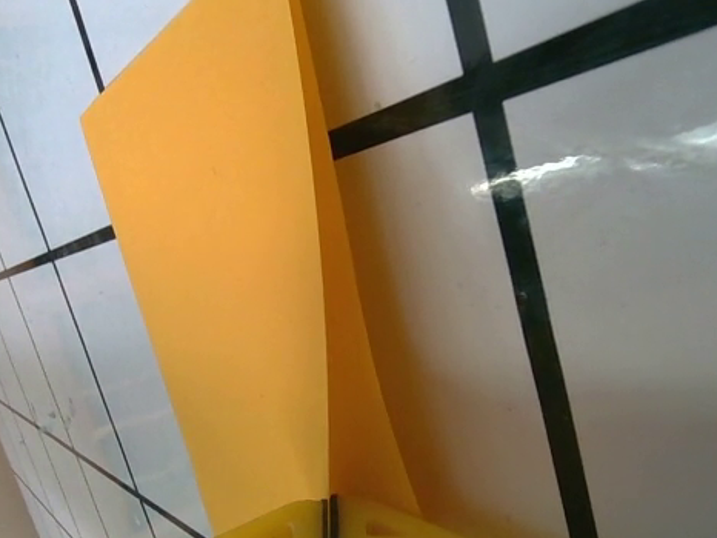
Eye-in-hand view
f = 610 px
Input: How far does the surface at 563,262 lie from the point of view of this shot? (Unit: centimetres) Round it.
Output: 6 centimetres
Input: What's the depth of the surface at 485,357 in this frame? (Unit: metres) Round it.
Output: 0.08 metres
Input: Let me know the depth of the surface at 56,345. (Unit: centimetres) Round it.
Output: 26 centimetres
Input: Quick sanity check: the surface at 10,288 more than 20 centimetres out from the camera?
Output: yes
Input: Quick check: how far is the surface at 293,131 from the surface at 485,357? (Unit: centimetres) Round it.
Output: 4 centimetres
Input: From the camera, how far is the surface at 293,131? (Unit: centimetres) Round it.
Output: 9 centimetres
